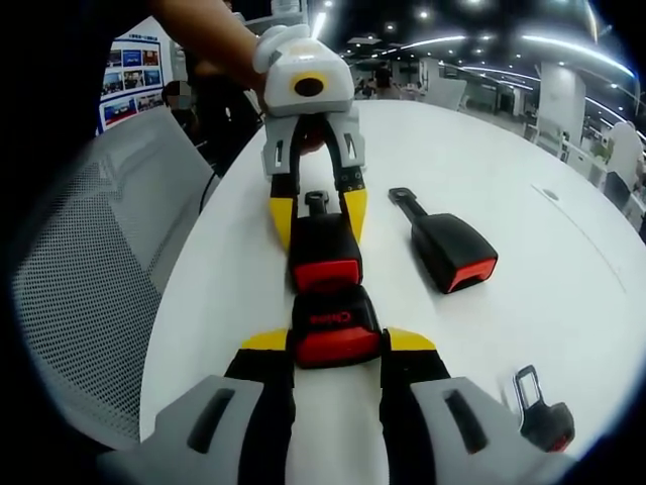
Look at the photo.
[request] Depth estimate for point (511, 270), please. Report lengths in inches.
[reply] 5.8
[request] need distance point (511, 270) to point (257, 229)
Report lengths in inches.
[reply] 10.8
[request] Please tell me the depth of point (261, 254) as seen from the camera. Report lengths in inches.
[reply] 8.1
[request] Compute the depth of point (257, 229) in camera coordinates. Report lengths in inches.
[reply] 9.3
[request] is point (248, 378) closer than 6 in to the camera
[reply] yes
